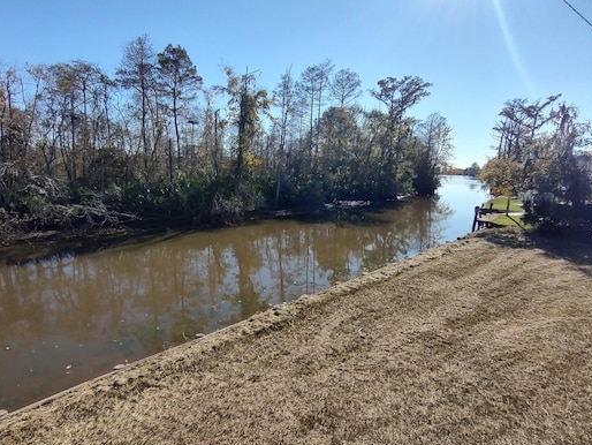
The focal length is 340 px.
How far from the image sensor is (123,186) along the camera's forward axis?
15.3m

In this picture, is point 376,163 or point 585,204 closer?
point 585,204

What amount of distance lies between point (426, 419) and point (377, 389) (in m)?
0.53

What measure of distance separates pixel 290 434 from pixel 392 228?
47.5 ft

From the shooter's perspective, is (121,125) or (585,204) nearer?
(585,204)

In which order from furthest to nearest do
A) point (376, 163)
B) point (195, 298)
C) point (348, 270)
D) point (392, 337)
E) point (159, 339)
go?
point (376, 163)
point (348, 270)
point (195, 298)
point (159, 339)
point (392, 337)

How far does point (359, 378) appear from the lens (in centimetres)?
344

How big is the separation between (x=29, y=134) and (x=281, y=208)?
1188cm

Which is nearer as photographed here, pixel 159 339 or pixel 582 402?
pixel 582 402

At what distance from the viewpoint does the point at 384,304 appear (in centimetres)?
545

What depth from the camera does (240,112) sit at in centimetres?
1654

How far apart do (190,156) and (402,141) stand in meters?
18.2

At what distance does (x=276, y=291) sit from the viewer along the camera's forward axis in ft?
25.7

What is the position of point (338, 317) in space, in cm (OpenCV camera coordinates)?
(61, 139, 501)

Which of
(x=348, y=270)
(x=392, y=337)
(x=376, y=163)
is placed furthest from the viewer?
(x=376, y=163)

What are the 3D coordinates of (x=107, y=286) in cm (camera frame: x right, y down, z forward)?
(-435, 148, 783)

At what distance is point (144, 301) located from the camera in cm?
693

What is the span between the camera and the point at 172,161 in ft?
56.0

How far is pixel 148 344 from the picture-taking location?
17.1 feet

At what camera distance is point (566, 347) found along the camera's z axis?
4.01 m

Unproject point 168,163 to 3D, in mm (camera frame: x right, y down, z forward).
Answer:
(-6302, -2929, 16961)

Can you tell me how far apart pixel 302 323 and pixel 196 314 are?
249cm

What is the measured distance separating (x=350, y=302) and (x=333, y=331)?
108cm
